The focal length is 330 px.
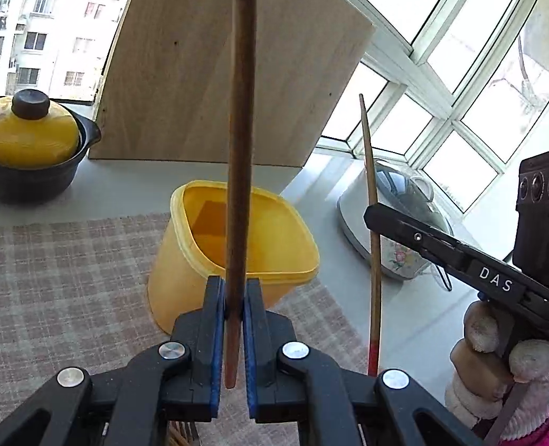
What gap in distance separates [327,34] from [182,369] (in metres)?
0.670

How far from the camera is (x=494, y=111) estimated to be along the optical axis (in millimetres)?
1412

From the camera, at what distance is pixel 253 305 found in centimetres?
10.3

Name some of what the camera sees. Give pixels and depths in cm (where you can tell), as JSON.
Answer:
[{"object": "brown chopstick", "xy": [243, 135]}, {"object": "yellow plastic container", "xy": [272, 252], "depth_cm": 37.6}, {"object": "wooden board", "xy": [229, 72]}, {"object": "yellow lid", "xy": [26, 141], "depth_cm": 27.3}]

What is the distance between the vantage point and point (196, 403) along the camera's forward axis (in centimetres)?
6.4

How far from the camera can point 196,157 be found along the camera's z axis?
591 millimetres

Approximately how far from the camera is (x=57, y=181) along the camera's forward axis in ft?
1.068

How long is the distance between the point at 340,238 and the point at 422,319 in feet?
0.875

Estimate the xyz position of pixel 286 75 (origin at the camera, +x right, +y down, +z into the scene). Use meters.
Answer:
(0.030, -0.287, 0.592)

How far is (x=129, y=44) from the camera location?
0.362 meters

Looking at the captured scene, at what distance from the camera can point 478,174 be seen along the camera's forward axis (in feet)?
5.079

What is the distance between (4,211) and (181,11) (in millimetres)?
361

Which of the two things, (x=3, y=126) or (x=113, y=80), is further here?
(x=113, y=80)

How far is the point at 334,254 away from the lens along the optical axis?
2.074 ft

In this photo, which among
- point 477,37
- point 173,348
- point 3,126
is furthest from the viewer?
point 477,37

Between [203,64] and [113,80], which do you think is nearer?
[113,80]

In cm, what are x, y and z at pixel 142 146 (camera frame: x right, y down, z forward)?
(-21.6, -12.6, 49.4)

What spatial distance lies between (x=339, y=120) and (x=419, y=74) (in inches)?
14.15
